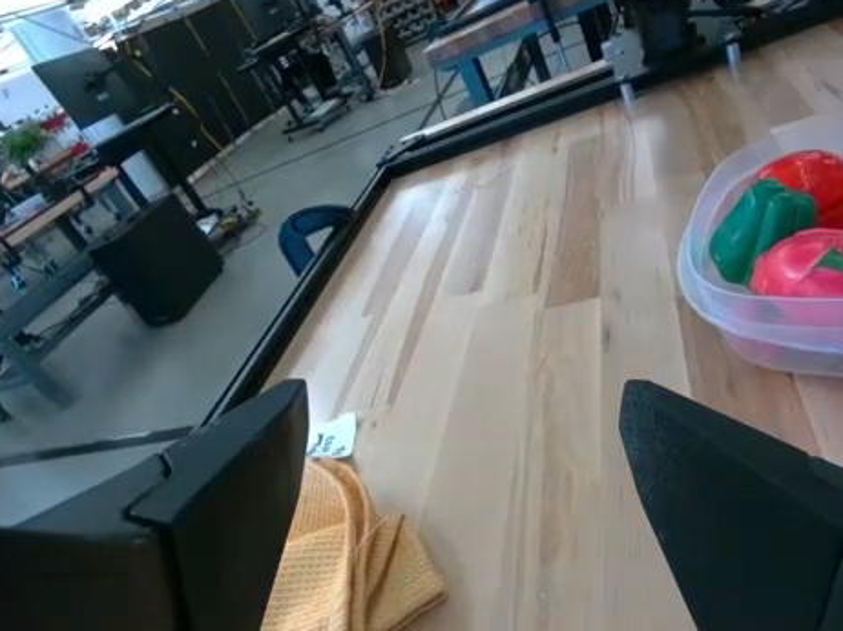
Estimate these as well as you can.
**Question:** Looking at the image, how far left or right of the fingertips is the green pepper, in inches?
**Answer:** Right 6.1 inches.

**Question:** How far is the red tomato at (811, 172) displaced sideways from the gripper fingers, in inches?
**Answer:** Right 7.2 inches.

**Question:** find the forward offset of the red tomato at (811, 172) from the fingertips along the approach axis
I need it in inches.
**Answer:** Around 8.0 inches.

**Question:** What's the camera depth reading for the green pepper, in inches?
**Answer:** Around 11.0 inches.

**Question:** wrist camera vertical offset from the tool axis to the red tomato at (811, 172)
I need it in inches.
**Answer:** Up 0.8 inches.

